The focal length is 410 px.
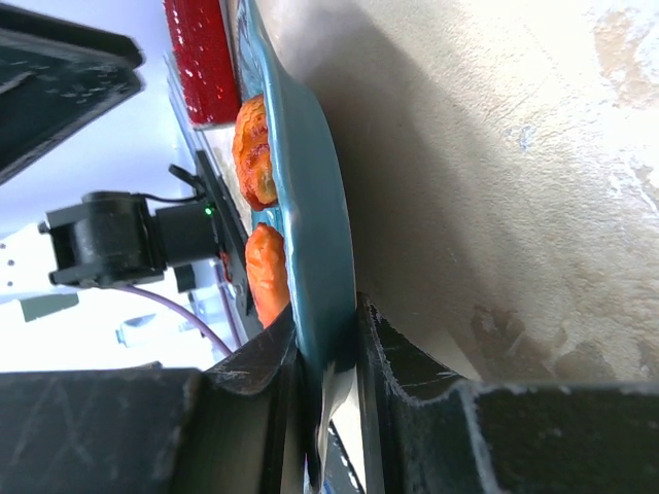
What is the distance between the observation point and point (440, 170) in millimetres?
129

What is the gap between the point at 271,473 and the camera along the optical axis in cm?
6.4

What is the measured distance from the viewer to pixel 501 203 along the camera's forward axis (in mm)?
110

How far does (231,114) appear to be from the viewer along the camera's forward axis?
0.296m

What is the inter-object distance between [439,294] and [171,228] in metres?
0.325

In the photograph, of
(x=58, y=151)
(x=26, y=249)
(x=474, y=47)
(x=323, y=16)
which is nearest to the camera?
(x=474, y=47)

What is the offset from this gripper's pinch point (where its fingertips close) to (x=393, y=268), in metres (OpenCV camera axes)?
(0.024, -0.012, 0.017)

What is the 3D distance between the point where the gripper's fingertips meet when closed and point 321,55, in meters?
0.112

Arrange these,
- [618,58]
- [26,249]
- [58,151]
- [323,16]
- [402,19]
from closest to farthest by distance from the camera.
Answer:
[618,58] → [402,19] → [323,16] → [26,249] → [58,151]

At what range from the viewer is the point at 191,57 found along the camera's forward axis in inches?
11.12

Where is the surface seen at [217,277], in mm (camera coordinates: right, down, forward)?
(-154, 31, 520)

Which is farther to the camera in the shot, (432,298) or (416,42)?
(432,298)

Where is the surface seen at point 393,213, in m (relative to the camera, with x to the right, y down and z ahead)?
(0.022, -0.016, 0.158)

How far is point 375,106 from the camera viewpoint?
0.153 meters

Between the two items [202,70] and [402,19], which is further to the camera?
[202,70]

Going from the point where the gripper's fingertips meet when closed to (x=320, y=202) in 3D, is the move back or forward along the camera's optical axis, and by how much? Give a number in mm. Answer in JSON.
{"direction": "back", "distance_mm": 43}

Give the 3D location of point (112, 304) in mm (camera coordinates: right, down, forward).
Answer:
(-649, 146, 1158)

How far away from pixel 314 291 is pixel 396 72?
3.26 inches

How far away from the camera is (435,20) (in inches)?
4.59

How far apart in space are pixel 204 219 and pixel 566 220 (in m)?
0.369

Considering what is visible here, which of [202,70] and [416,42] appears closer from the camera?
[416,42]

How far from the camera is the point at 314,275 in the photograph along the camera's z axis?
0.344ft

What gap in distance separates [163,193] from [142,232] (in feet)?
1.223

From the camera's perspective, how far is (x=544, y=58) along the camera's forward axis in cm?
9.0

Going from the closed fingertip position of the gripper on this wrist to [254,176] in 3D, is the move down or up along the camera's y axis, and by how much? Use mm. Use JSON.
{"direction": "up", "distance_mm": 45}

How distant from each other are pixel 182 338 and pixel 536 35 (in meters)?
0.901

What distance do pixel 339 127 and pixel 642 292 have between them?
13.3 cm
